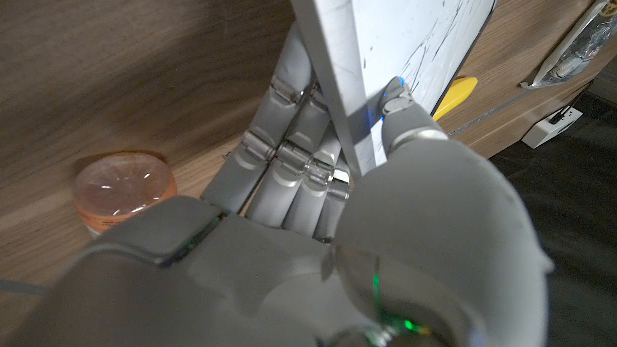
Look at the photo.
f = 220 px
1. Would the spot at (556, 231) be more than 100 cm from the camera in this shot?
no
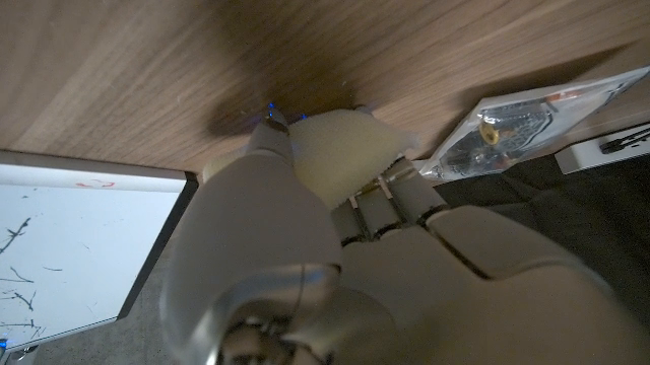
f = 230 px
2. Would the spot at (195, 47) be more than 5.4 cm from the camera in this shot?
yes
